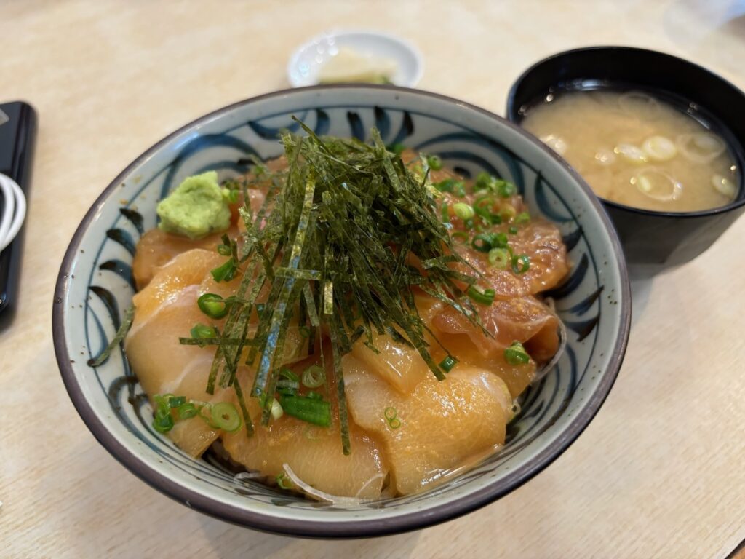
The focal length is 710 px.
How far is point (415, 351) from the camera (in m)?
0.227
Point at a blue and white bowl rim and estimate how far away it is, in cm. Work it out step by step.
Location: (334, 527)
Opposite edges: (61, 370), (615, 370)
Apparent size = 615 - 61 = 554 px
True size ≈ 15.4 cm
Depth = focal length × true size / apparent size = 710 × 15.4 / 554 = 19.7 cm
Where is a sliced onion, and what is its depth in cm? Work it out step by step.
Location: (319, 492)
Opposite edges: (282, 469), (367, 501)
Apparent size = √((367 - 282)² + (501 - 469)²) = 91 px
True size ≈ 2.8 cm
Depth = focal length × true size / apparent size = 710 × 2.8 / 91 = 21.8 cm
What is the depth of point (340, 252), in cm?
23.2
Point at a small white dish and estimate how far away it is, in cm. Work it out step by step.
Location: (360, 44)
Opposite edges: (289, 59), (421, 56)
Apparent size = √((421 - 289)² + (59 - 56)²) = 132 px
True size ≈ 8.1 cm
Depth = focal length × true size / apparent size = 710 × 8.1 / 132 = 43.6 cm
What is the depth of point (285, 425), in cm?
22.6
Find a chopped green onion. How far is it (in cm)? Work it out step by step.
Location: (307, 409)
Opposite edges: (279, 399), (330, 416)
Apparent size = √((330 - 279)² + (416 - 399)²) = 54 px
True size ≈ 1.7 cm
Depth = focal length × true size / apparent size = 710 × 1.7 / 54 = 22.4 cm
